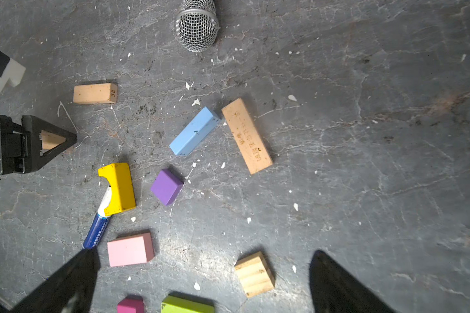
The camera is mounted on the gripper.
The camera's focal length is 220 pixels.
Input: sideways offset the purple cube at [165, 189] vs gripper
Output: left by 43 millimeters
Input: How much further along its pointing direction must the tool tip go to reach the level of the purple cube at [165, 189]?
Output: 143 millimeters
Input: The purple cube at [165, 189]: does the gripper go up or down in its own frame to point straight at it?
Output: down
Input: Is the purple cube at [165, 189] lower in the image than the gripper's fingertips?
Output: no
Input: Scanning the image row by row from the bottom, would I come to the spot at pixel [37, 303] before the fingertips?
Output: yes
